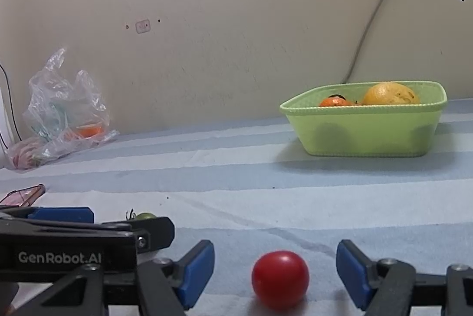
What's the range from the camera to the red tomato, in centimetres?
The red tomato sits about 14.6 cm away.
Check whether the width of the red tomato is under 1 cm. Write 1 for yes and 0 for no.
0
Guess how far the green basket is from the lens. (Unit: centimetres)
29.6 cm from the camera.
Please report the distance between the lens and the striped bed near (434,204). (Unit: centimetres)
About 21.0 cm from the camera.
